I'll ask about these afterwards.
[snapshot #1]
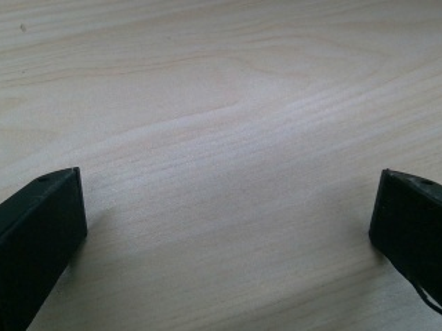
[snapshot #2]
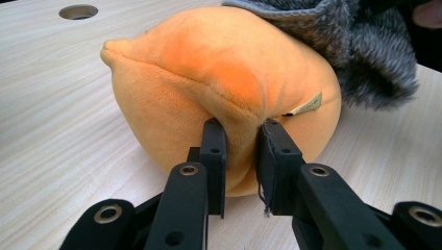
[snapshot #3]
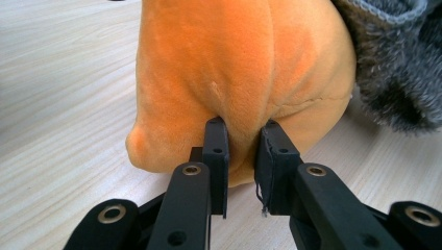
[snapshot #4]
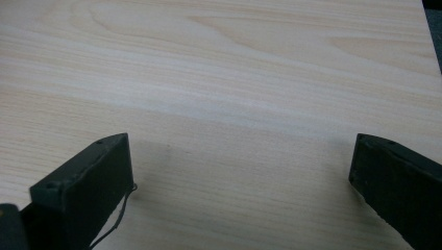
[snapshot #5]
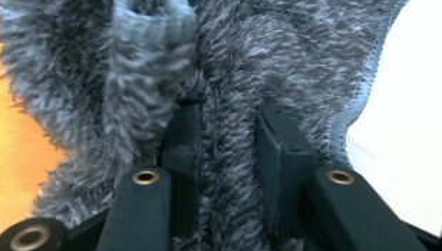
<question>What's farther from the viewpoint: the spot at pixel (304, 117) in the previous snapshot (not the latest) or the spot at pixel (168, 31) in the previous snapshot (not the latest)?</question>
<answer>spot at pixel (168, 31) in the previous snapshot (not the latest)</answer>
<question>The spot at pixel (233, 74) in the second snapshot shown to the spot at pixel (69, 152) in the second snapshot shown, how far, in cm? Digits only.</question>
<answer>15.1</answer>
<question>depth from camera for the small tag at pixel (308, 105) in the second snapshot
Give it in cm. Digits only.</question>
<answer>11.6</answer>
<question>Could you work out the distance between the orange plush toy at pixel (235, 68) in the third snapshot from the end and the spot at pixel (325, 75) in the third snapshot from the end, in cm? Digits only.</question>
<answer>5.0</answer>
